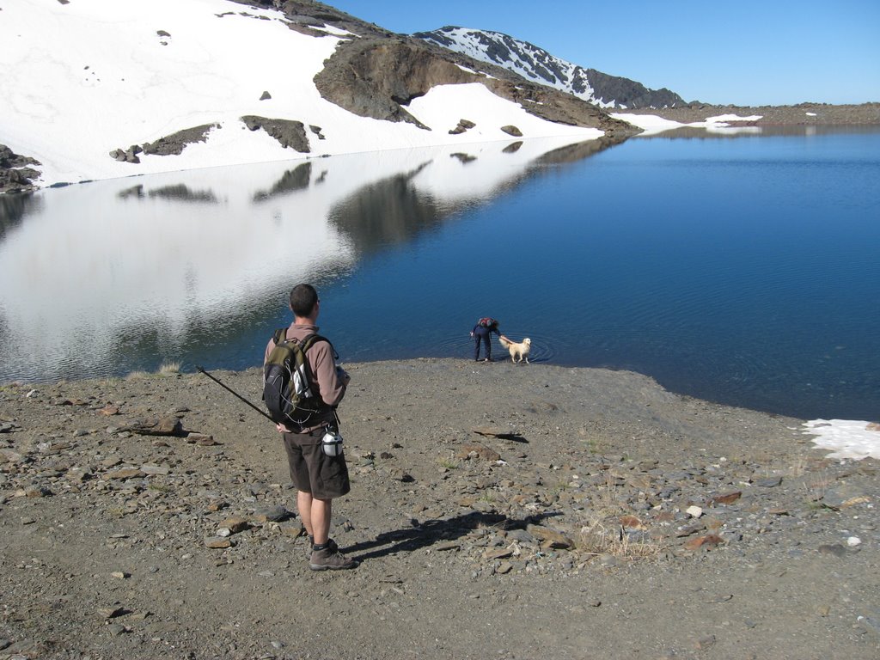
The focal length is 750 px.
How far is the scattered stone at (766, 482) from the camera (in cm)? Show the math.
Edges: (753, 483), (782, 480)
True span ≈ 35.8 cm
Apparent span = √((782 − 753)² + (483 − 480)²) = 29 px
Distance = focal length × true span / apparent span = 750 × 35.8 / 29 = 925.9 cm
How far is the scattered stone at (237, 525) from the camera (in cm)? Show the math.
Edges: (219, 528), (248, 522)
True span ≈ 27.1 cm
Apparent span = √((248 − 219)² + (528 − 522)²) = 30 px
Distance = focal length × true span / apparent span = 750 × 27.1 / 30 = 677.5 cm
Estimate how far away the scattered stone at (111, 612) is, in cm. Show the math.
Edges: (99, 614), (125, 608)
True span ≈ 18.4 cm
Apparent span = √((125 − 99)² + (614 − 608)²) = 27 px
Distance = focal length × true span / apparent span = 750 × 18.4 / 27 = 511.1 cm
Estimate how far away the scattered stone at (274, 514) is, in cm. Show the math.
Edges: (254, 513), (294, 513)
True span ≈ 38.0 cm
Apparent span = 294 − 254 = 40 px
Distance = focal length × true span / apparent span = 750 × 38.0 / 40 = 712.5 cm
